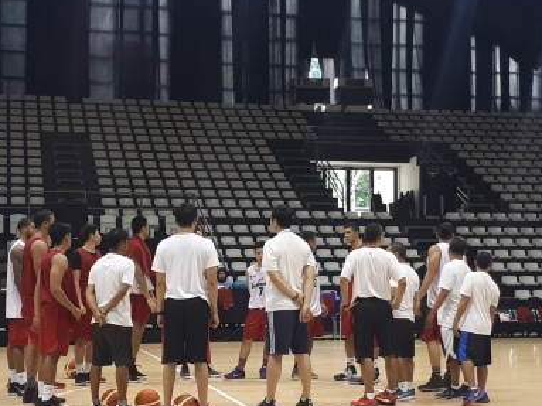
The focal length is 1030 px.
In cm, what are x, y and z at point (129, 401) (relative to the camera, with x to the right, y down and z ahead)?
(-133, 186, 968)

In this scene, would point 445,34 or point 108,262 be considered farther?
point 445,34

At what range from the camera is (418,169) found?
28.6 meters

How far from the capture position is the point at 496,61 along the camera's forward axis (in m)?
33.9

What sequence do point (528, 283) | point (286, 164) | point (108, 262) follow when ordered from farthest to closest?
1. point (286, 164)
2. point (528, 283)
3. point (108, 262)

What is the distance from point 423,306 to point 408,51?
2291 cm

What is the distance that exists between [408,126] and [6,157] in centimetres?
1188

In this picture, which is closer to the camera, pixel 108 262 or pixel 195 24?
pixel 108 262

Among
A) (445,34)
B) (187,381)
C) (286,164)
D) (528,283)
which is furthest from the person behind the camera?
(445,34)

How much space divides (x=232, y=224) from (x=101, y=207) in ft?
10.1

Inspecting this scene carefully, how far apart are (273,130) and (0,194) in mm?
9594

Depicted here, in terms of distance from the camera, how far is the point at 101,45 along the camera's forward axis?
32.3 metres

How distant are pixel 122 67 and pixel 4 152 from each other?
7.36 metres

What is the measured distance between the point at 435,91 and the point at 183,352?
1061 inches

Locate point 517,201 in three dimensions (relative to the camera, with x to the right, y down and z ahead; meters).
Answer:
(6.53, -0.04, 27.20)

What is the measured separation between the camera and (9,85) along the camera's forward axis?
3154 centimetres

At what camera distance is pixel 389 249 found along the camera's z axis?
34.1 feet

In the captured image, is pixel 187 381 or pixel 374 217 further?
pixel 374 217

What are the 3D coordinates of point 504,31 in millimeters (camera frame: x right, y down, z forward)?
(7527, -5519, 33127)

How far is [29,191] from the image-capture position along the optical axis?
21.4 metres

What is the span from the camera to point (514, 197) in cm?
2741

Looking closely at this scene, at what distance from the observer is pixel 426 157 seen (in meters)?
28.7

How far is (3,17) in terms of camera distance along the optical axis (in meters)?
31.6
